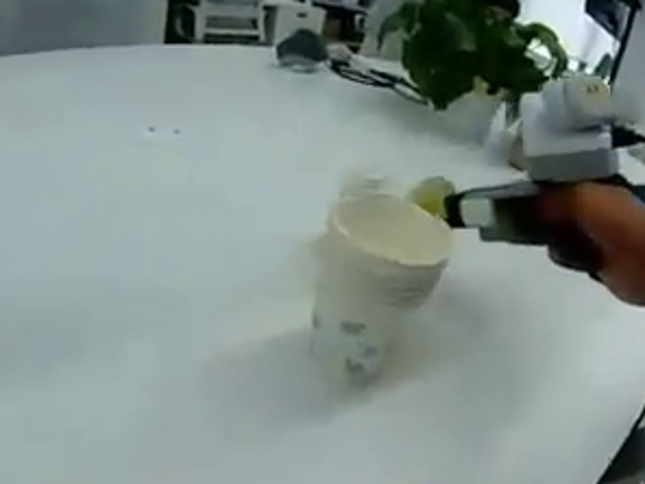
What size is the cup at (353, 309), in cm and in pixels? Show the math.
Real size: about 12.2 cm
Edges: (324, 368), (407, 202)
Size in the image = sqrt((407 - 324)^2 + (368 - 202)^2) = 186 px
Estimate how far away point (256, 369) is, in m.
0.306
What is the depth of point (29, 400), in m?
0.251
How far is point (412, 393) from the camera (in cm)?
31.2
